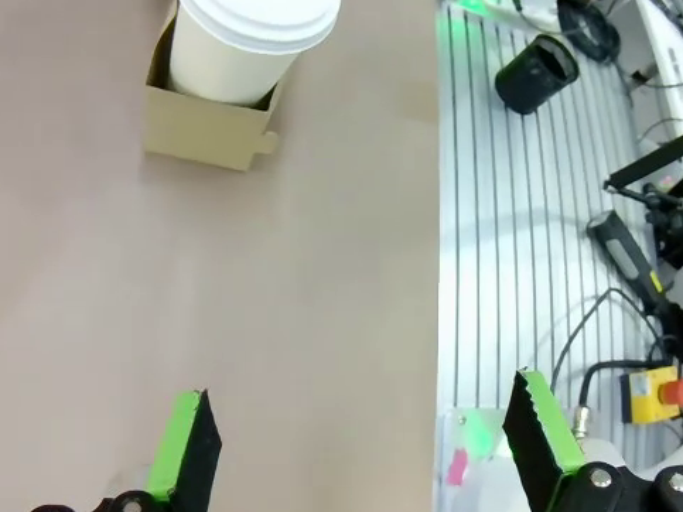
How far is the surface at (234, 408) from me, looking through this camera?
=> 34.8 centimetres
From where this photo was taken, how far away is the surface at (559, 320)?
=> 64.7 centimetres
Could you check which is nearer to the camera, the surface at (120, 375) or the surface at (505, 313)?
=> The surface at (120, 375)
Determine the distance from the surface at (372, 84) to the surface at (120, 375).
=> 33.5 centimetres
Estimate how far from the lens the surface at (293, 89) is.
=> 43.5 centimetres
Compute the depth of the surface at (436, 318) in camera coordinates.
=> 42.2 centimetres
What distance is the surface at (372, 84) from the camera at?
=> 46.6 centimetres
